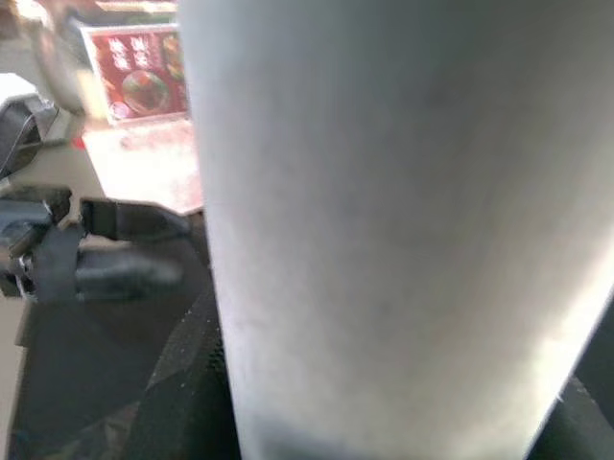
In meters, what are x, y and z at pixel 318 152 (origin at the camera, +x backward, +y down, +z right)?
(-0.043, -0.008, 0.001)

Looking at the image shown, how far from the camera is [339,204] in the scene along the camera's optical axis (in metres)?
0.044

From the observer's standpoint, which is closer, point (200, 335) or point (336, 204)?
point (336, 204)

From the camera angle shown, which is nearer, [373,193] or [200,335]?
[373,193]

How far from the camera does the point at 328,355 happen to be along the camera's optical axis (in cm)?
5.2

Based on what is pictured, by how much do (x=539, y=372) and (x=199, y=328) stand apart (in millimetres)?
55

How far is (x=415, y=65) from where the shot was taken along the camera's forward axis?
3.8cm

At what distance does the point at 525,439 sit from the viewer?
6.1 centimetres

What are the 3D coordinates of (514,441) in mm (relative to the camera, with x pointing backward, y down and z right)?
(-60, 33, 32)

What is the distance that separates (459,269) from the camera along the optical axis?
4.5 cm

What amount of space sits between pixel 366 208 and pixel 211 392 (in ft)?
0.135

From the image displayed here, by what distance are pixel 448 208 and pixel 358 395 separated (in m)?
0.029

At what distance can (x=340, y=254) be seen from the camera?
0.046 metres

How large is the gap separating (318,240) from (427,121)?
0.018m

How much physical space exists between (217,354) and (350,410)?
0.025 metres

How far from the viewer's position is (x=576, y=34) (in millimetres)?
36

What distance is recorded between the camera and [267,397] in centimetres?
5.7

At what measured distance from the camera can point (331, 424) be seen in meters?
0.056

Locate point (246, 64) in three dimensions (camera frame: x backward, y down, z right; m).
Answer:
(-0.042, -0.017, -0.007)

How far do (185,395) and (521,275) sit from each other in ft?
0.167
